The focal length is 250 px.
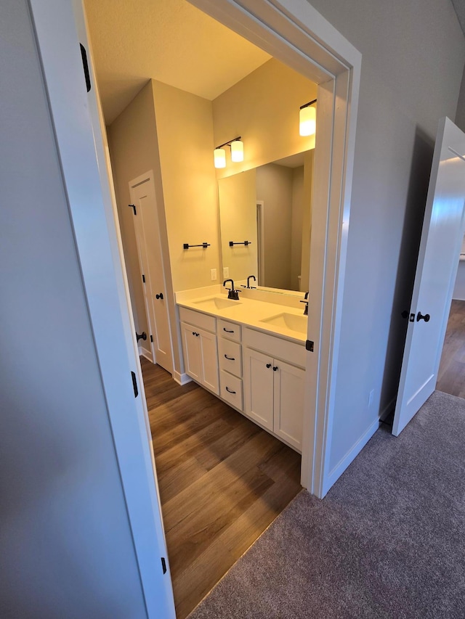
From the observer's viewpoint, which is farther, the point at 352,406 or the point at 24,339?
the point at 352,406

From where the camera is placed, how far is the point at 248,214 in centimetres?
244

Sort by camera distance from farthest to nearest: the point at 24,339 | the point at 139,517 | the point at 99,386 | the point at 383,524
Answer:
1. the point at 383,524
2. the point at 139,517
3. the point at 99,386
4. the point at 24,339

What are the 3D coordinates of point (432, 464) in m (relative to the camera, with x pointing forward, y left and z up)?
(1.67, -1.35, -1.04)

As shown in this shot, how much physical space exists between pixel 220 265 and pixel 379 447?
218cm

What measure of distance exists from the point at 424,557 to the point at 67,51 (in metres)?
2.18

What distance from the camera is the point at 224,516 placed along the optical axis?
4.56ft

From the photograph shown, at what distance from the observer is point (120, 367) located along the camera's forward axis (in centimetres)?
60

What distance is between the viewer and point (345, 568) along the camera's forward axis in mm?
1146

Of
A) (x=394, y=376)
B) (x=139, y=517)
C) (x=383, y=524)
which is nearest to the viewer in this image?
(x=139, y=517)

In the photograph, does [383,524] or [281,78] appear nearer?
[383,524]

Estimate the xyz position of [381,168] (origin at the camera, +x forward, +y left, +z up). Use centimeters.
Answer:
(127, -76, 72)

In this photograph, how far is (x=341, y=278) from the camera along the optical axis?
3.80ft

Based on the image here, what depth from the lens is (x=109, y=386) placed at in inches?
23.1

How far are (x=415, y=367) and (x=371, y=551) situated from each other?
1.21 m

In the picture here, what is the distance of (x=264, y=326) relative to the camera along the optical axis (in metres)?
1.72

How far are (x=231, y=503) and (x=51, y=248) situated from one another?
1633 mm

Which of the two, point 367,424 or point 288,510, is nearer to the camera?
point 288,510

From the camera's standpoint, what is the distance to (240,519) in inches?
54.1

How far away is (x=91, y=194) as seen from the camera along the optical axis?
51 cm

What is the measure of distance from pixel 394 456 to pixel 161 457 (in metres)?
1.65

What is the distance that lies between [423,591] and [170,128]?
10.9 feet

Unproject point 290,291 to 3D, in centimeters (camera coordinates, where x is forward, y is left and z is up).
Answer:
(225, -53, 17)
